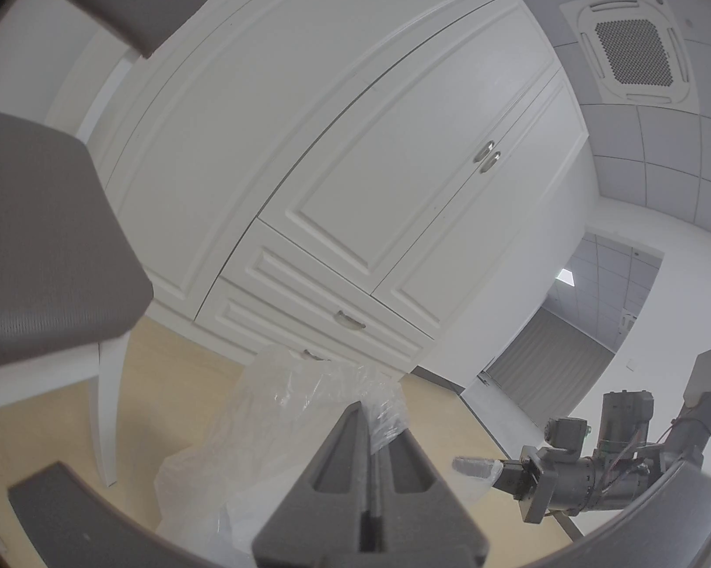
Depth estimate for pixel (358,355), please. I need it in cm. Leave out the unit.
79.3
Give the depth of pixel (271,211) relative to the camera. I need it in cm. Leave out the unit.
53.3
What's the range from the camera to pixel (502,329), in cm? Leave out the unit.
190.9
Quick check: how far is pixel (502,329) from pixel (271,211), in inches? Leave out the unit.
87.3
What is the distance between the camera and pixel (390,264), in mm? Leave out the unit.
686
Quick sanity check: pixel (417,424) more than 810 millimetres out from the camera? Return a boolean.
true
